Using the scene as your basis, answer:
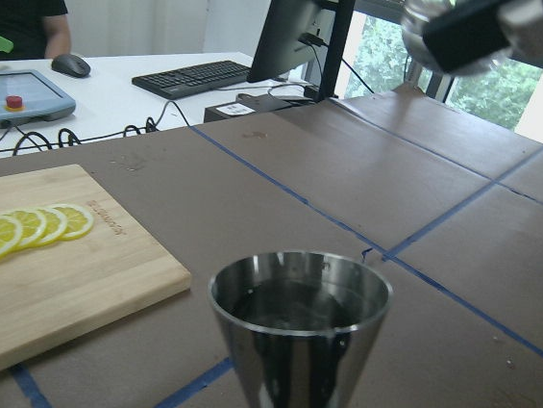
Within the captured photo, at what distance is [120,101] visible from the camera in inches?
41.29

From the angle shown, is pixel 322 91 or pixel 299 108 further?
pixel 322 91

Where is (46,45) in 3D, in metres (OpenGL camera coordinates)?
(-0.773, 0.544, -1.513)

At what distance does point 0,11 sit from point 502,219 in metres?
1.498

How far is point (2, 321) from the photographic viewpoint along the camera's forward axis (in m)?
0.330

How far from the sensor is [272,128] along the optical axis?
827mm

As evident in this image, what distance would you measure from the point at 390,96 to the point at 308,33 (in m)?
0.282

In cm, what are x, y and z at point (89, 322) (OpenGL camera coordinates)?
(-14.5, -9.5, -35.4)

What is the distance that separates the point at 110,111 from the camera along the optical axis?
98.8 centimetres

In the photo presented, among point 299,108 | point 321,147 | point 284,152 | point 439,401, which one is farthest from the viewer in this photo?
point 299,108

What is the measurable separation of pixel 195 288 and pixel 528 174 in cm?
76.3

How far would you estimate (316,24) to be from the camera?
1.097 meters

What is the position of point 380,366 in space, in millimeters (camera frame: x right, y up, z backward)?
(95, -142, -394)

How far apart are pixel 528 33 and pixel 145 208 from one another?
1.443 ft

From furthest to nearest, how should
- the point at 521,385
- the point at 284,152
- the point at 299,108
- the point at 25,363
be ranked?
the point at 299,108 → the point at 284,152 → the point at 521,385 → the point at 25,363

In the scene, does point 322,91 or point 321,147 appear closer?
point 321,147

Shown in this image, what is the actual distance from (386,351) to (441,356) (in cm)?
5.5

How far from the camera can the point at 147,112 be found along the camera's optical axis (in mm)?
1032

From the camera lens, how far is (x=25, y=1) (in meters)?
1.400

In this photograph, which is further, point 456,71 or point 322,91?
point 322,91

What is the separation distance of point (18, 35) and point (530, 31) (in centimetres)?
163.0

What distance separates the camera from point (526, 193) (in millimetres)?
809

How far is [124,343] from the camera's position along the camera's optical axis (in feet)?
1.174
